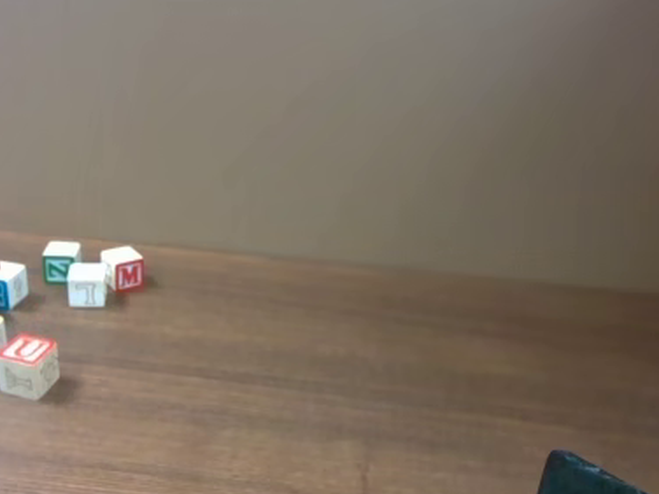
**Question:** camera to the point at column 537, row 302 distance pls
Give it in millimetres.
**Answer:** Its depth is about 625 mm.

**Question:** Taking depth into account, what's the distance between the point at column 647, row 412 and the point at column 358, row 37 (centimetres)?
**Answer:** roughly 40.4 cm

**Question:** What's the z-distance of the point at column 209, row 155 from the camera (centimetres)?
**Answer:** Estimated at 58.8 cm.

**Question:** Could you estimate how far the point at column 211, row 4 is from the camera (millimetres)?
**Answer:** Around 530 mm.

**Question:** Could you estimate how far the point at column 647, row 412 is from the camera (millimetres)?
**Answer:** 464 mm or so.

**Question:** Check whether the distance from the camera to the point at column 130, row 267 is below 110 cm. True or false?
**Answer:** True.

